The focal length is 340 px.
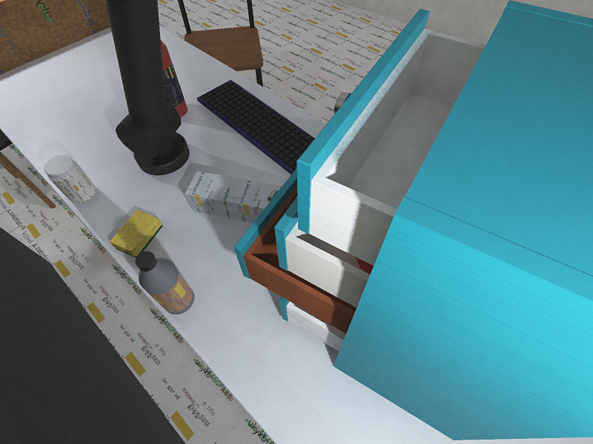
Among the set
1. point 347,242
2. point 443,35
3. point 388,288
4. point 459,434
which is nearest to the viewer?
point 388,288

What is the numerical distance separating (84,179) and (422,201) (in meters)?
0.822

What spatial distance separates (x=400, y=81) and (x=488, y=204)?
0.689 ft

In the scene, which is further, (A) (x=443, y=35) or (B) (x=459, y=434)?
(B) (x=459, y=434)

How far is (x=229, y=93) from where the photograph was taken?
1.025 meters

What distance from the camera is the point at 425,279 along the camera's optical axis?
0.243 meters

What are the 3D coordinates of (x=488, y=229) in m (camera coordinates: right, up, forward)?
(0.114, -0.004, 0.201)

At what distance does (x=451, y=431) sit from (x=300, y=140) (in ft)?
2.305

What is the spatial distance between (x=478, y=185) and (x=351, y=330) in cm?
25.3

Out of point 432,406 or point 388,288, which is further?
point 432,406

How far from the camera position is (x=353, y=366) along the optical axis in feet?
1.760

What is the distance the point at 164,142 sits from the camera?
0.811m

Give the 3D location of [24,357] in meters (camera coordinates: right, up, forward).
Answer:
(-0.602, -0.300, 0.751)

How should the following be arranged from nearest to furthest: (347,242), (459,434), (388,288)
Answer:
(388,288), (347,242), (459,434)

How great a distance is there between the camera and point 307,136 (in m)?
0.918

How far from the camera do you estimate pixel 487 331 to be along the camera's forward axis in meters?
0.251

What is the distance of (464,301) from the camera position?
0.238 m

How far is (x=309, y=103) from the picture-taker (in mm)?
2366

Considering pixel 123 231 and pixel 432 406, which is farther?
pixel 123 231

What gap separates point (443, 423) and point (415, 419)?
0.070 meters

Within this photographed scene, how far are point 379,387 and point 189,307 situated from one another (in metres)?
0.383

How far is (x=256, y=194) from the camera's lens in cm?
74.6

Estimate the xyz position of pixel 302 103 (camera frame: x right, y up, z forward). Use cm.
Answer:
(4.4, 83.3, 237.1)
